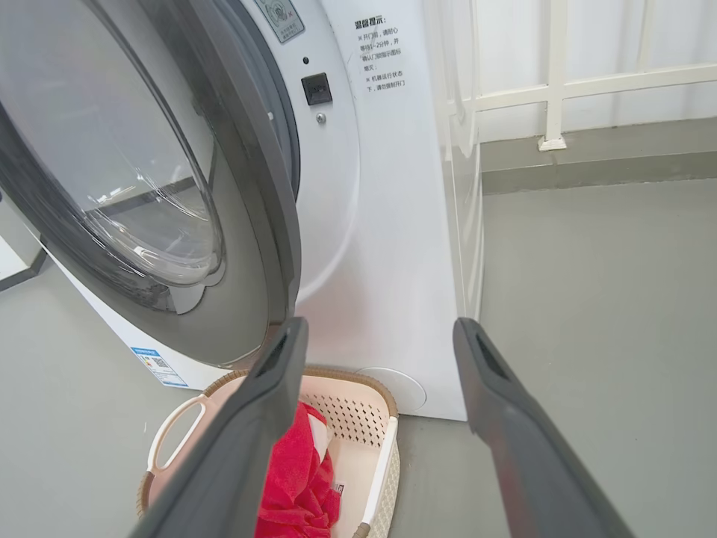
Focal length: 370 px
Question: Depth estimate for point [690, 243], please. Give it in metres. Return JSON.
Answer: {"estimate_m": 0.695}

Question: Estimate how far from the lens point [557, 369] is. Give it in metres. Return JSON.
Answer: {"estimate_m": 0.554}

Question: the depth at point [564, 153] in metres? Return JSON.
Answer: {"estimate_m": 0.989}

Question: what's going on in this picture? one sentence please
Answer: a gripper is reaching toward a light pink basket with red fabric in it, in front of a white front-loading washing machine with its door open.

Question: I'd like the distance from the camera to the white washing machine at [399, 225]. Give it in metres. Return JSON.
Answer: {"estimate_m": 0.346}

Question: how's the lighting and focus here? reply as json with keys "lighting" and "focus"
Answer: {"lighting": "bright and even", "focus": "mostly sharp"}

